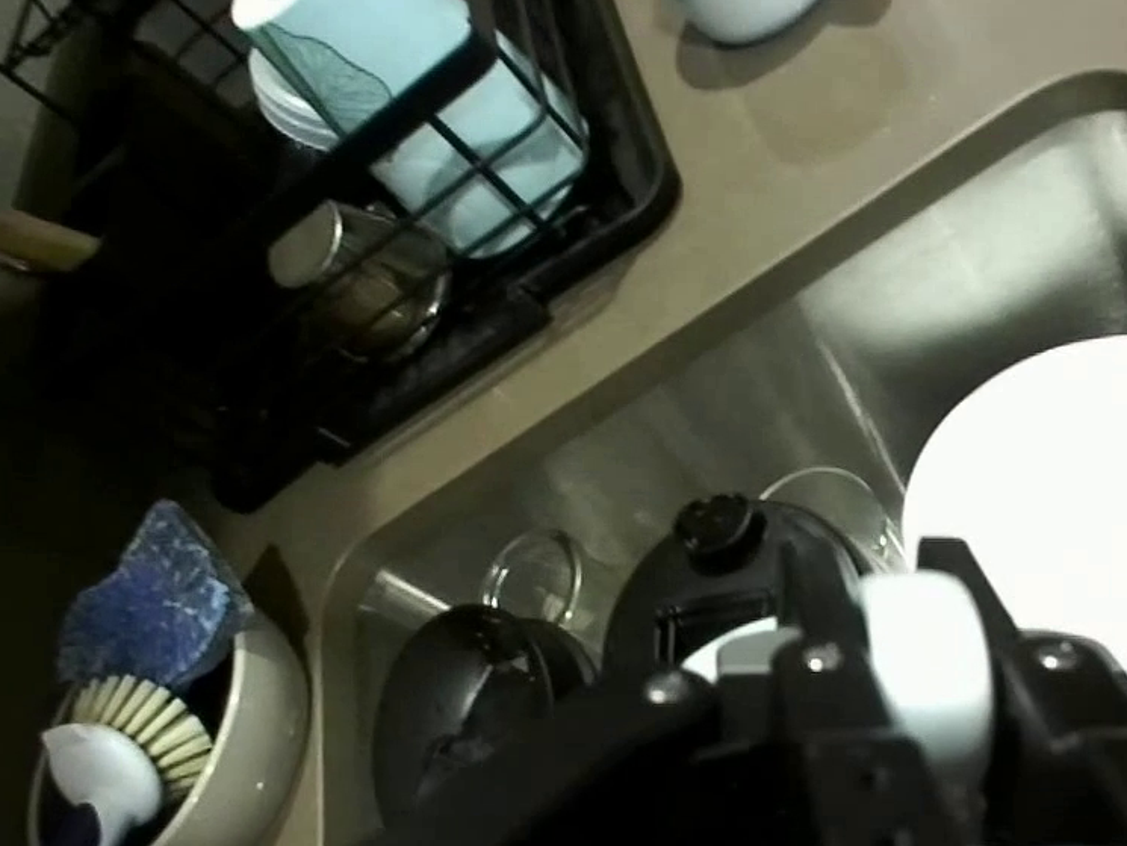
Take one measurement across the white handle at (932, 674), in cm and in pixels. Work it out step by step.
True span ~ 2.9 cm
Opposite edges: (914, 571), (951, 784)
Span in pixels = sqrt((951 - 914)**2 + (784 - 571)**2) = 216 px
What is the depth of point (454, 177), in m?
0.46
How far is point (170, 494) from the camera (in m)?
0.59
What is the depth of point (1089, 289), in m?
0.48
